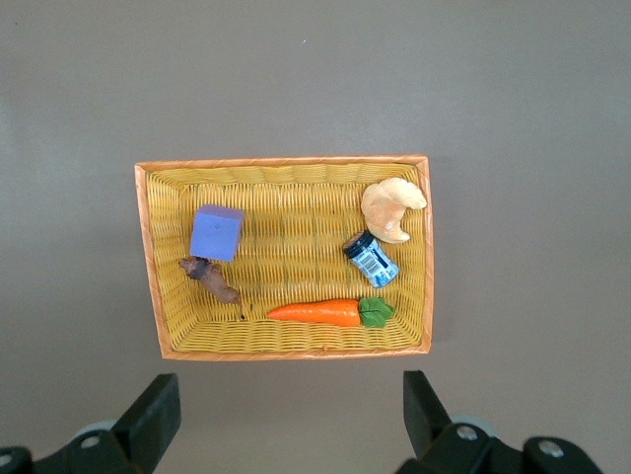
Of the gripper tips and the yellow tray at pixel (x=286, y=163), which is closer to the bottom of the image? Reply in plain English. The gripper tips are nearer the bottom of the image than the yellow tray at pixel (x=286, y=163).
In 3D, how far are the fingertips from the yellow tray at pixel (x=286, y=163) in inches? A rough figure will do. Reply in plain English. 15 inches in a straight line.
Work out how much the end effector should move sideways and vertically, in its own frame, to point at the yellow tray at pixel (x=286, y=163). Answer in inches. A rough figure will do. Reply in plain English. It's 1 inch left and 5 inches up in the gripper's frame.
